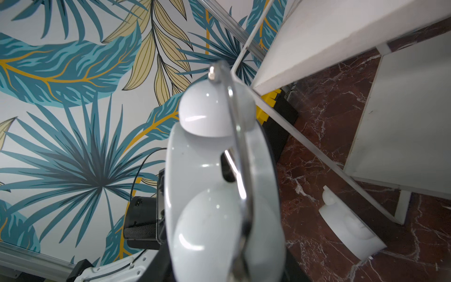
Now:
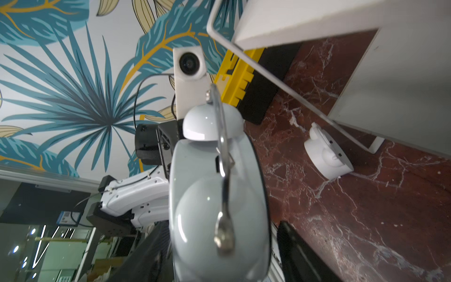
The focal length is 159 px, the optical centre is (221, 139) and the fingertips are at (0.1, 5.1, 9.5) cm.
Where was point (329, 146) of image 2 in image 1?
[351, 211]
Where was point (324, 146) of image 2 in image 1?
[344, 211]
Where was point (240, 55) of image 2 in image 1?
[257, 99]
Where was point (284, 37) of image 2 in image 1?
[307, 68]
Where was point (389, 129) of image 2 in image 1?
[417, 182]
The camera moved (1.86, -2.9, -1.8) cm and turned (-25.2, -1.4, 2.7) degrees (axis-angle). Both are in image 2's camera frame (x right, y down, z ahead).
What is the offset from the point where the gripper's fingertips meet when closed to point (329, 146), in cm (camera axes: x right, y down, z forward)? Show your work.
In image 1: (351, 211)
Lens distortion: small
With the camera's turn undone = (351, 211) rotated by (25.2, 1.4, -2.7) degrees = (348, 132)
Shift in x = 348 − 329 = 19 px
Pixels from centre = 348 − 221 = 127 px
Depth = (focal length × move right − pixels from centre × move ahead) ÷ shift = (159 × 1.86 − 127 × (-1.8)) ÷ 19 = (295.74 − (-228.6)) ÷ 19 = 524.34 ÷ 19 = 27.6 cm
Right of the camera ≈ 18.9 cm
Down from the camera ≈ 1.2 cm
From the fingertips = (right, down, depth) − fingertips = (18.9, 1.2, 27.6) − (0.1, 5.1, 9.5) = (18.8, -3.9, 18.1) cm
Is that point where the fingertips would close? no
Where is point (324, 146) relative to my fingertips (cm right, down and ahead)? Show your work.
In image 1: (344, 211)
Lens distortion: small, but non-square pixels can throw off triangulation
Estimated depth ≈ 26.9 cm
Right of the camera = (x − centre x) × depth ÷ focal length = (324 − 221) × 26.9 ÷ 159 = 17.4 cm
Down from the camera = (y − centre y) × depth ÷ focal length = (146 − 139) × 26.9 ÷ 159 = 1.2 cm
From the fingertips = (right, down, depth) − fingertips = (17.4, 1.2, 26.9) − (0.1, 5.1, 9.5) = (17.3, -3.9, 17.4) cm
Is that point where the fingertips would close? no
